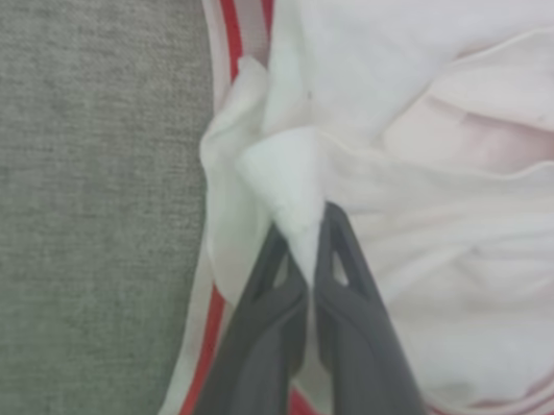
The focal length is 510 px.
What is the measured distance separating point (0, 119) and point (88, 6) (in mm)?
32

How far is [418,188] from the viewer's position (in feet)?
0.43

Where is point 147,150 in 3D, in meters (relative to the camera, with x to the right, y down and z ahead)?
(-0.030, -0.014, 0.123)

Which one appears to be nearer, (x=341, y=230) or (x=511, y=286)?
(x=341, y=230)

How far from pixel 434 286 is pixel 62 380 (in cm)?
9.4

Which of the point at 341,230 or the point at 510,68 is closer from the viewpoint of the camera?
the point at 341,230

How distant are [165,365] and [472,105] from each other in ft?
0.35

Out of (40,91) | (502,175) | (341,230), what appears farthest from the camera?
(502,175)

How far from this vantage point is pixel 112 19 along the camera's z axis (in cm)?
12.1

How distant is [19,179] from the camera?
116 millimetres

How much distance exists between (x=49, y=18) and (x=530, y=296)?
0.15m

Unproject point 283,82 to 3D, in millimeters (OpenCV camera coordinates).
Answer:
(1, -30, 121)

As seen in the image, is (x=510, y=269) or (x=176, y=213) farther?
(x=510, y=269)

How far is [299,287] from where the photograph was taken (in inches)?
3.38

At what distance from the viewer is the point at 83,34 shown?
0.392 ft

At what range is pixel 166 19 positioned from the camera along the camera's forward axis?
0.12 m

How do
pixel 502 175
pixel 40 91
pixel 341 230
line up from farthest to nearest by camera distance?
pixel 502 175 → pixel 40 91 → pixel 341 230

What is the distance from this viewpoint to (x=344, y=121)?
0.424 feet

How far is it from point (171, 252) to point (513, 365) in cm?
10.3

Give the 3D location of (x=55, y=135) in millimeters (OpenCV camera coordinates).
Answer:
(-49, -16, 118)

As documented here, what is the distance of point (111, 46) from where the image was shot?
0.397 ft

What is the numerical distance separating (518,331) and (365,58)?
0.09 meters

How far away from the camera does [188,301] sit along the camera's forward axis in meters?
0.13
